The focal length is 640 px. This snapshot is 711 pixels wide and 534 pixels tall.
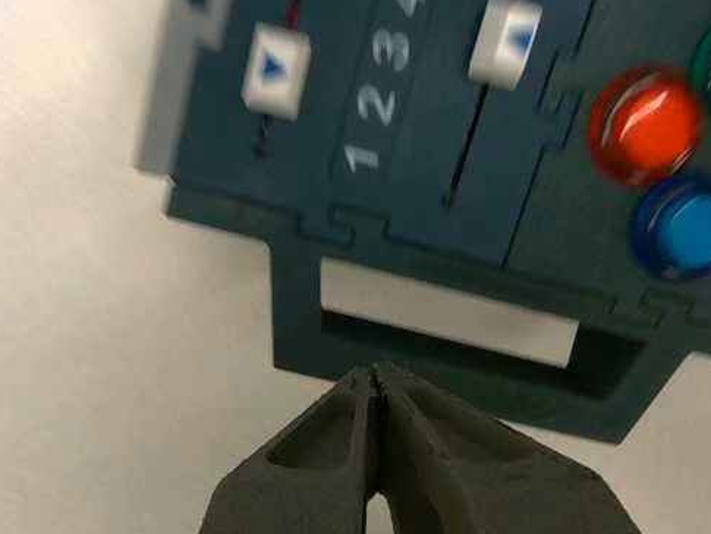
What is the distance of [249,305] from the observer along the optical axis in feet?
0.89

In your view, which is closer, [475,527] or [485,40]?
[475,527]

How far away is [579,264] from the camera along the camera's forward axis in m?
0.19

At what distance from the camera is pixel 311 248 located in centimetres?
18.2

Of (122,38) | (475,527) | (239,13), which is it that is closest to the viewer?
(475,527)

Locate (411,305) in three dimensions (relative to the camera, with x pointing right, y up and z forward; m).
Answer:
(0.024, -0.017, 0.278)

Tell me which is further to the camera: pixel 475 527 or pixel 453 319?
pixel 453 319

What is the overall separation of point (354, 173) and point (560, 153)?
5.7 cm

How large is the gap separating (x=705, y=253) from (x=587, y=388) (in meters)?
0.06

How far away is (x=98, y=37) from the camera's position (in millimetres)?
242

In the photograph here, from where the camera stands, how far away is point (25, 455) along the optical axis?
0.28 m

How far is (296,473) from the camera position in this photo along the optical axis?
0.09 m

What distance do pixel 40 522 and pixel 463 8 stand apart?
0.28m

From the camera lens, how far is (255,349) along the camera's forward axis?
276mm

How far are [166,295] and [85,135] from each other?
7.2cm

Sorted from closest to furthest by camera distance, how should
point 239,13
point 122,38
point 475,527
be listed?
point 475,527, point 239,13, point 122,38

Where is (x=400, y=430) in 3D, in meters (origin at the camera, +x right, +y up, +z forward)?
(0.008, -0.029, 0.111)

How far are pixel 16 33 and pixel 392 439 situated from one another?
21.9 centimetres

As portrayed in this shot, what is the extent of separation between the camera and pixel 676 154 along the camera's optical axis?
0.17 meters

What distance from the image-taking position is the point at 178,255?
26.4 centimetres

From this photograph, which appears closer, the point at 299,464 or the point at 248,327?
the point at 299,464

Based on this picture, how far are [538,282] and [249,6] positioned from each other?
0.364 ft

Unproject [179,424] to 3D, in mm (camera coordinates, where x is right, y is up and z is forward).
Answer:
(-79, -71, 281)
